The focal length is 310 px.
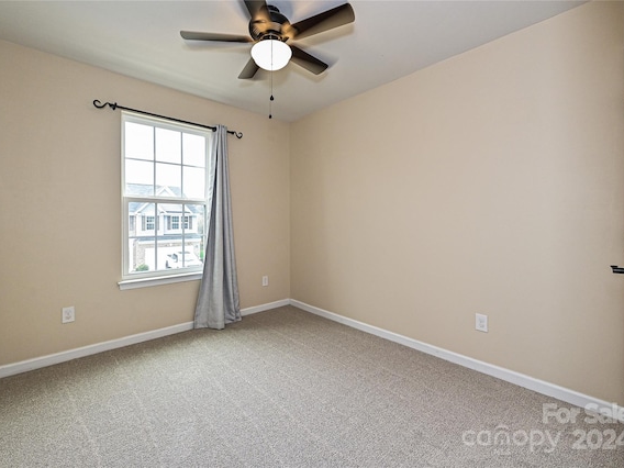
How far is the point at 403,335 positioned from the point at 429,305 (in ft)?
1.33

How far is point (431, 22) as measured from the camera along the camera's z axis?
2.08 m

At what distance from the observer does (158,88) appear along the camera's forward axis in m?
2.98

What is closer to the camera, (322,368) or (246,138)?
(322,368)

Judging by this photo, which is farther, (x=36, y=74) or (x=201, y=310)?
(x=201, y=310)

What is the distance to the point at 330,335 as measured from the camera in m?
3.11

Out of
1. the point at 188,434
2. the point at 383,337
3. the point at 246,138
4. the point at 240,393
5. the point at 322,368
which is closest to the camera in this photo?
the point at 188,434

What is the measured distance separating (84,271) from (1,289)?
511 millimetres

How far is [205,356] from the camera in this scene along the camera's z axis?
2.62 meters

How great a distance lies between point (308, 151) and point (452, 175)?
187 cm

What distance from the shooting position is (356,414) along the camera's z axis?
1.86 metres

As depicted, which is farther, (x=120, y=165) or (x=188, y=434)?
(x=120, y=165)

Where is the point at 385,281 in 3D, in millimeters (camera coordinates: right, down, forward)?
(722, 474, 3063)

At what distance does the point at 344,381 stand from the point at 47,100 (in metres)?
3.17

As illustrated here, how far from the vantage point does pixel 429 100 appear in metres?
2.67

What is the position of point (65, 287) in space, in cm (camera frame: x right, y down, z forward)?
(-205, 44, 249)

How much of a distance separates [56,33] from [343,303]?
3380 mm

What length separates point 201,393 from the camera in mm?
2055

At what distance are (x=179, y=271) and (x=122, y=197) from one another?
92 centimetres

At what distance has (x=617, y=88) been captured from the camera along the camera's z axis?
1828mm

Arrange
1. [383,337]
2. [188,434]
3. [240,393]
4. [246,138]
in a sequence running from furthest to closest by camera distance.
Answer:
[246,138], [383,337], [240,393], [188,434]

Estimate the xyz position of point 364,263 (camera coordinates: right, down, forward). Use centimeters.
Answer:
(55, 31, 326)

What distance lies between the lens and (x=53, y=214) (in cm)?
243
